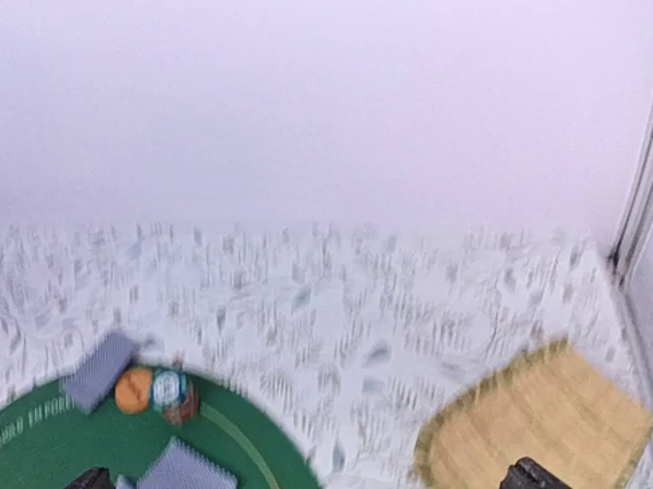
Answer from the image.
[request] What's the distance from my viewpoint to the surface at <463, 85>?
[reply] Around 0.456 m
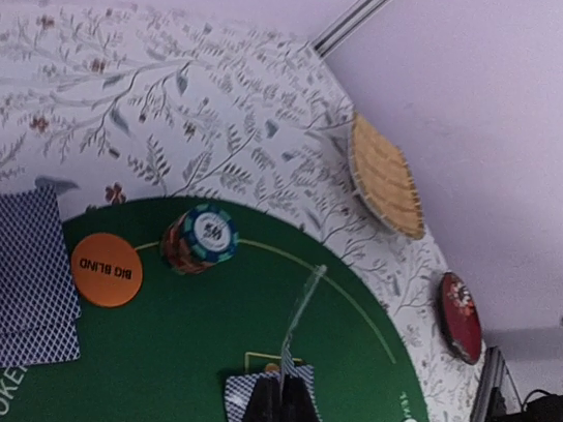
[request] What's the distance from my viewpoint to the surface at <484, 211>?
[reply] Around 0.585 m
